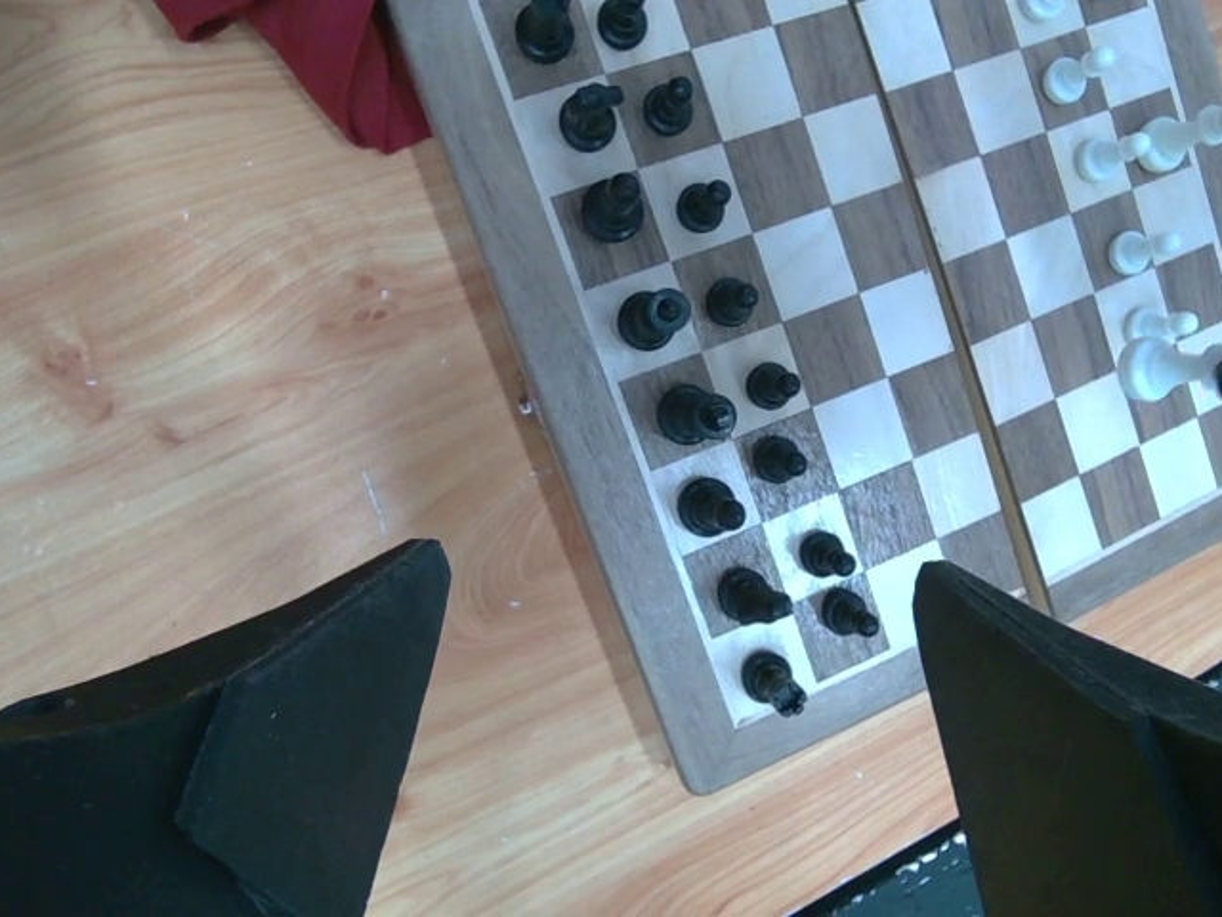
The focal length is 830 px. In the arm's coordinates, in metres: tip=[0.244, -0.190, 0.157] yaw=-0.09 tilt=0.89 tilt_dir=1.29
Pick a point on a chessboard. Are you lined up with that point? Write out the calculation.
Chessboard: at (816, 310)
Going straight down, the gripper lands at: (593, 520)
Gap right in the picture ≈ 0.074 m
Gap up in the picture ≈ 0.072 m
Picture right, in the arm's axes = (cos(yaw), sin(yaw)) = (cos(-0.09), sin(-0.09)) = (0.996, -0.090)
Picture up, in the arm's axes = (-sin(yaw), cos(yaw)) = (0.090, 0.996)
Move = gap right * picture right + gap up * picture up = 0.074 * (0.996, -0.090) + 0.072 * (0.090, 0.996) = (0.080, 0.065) m
Goal = tip + move = (0.244, -0.190) + (0.080, 0.065) = (0.324, -0.125) m
Length of the move = sqrt(0.080^2 + 0.065^2) = 0.103 m
Lined up (within 0.02 m)? 0.103 >= 0.02, so no
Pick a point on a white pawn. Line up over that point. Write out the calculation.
White pawn: at (1102, 153)
Going straight down, the gripper lands at: (593, 520)
Gap right in the picture ≈ 0.179 m
Gap up in the picture ≈ 0.134 m
Picture right, in the arm's axes = (cos(yaw), sin(yaw)) = (cos(-0.09), sin(-0.09)) = (0.996, -0.090)
Picture up, in the arm's axes = (-sin(yaw), cos(yaw)) = (0.090, 0.996)
Move = gap right * picture right + gap up * picture up = 0.179 * (0.996, -0.090) + 0.134 * (0.090, 0.996) = (0.190, 0.117) m
Goal = tip + move = (0.244, -0.190) + (0.190, 0.117) = (0.434, -0.073) m
Length of the move = sqrt(0.190^2 + 0.117^2) = 0.223 m
Already lined up (within 0.02 m)? 0.223 >= 0.02, so no
